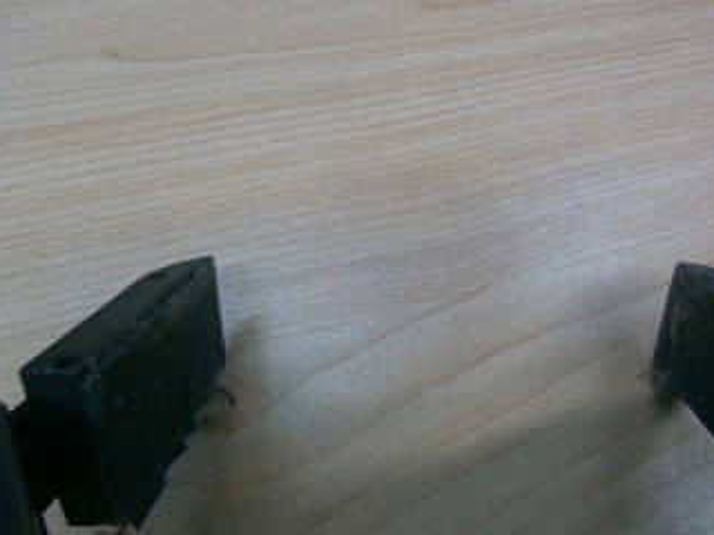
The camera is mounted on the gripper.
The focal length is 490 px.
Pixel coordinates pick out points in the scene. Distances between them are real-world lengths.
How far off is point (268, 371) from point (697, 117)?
13.3cm
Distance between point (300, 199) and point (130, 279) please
4.4cm
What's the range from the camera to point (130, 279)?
11.7cm
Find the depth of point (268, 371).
10.6cm
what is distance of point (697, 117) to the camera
12.7cm
